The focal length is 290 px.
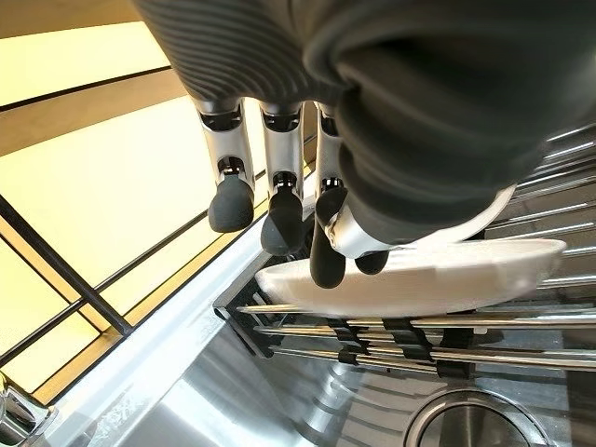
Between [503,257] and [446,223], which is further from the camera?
[503,257]

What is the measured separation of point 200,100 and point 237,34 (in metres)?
0.04

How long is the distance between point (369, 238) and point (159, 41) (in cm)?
8.0

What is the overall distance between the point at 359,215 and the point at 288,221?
6.7 centimetres

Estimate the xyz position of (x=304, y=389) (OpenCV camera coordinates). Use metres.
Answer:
(0.004, 0.207, 0.421)

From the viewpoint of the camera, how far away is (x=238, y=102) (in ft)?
0.38

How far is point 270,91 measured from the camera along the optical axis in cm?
8.7

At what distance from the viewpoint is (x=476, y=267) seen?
0.517ft

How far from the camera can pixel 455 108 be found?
4.7 centimetres

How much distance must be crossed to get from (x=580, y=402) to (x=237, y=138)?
43.4 centimetres

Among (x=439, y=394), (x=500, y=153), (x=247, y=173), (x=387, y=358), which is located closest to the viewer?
(x=500, y=153)

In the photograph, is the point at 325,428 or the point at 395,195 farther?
the point at 325,428

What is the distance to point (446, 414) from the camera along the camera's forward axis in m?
0.36

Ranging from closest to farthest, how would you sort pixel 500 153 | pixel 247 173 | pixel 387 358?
1. pixel 500 153
2. pixel 247 173
3. pixel 387 358

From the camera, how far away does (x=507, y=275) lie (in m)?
0.15

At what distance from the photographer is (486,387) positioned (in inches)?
14.12

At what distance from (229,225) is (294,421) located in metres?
0.38

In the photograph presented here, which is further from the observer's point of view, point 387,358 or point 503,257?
point 387,358

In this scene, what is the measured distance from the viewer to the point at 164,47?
0.260 feet

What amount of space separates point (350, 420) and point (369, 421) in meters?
0.03

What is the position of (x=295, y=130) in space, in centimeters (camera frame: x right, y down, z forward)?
(-0.3, -5.7, 14.6)

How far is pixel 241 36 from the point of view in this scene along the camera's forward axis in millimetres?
67

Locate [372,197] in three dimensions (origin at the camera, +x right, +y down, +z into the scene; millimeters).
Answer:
(16, -11, 69)
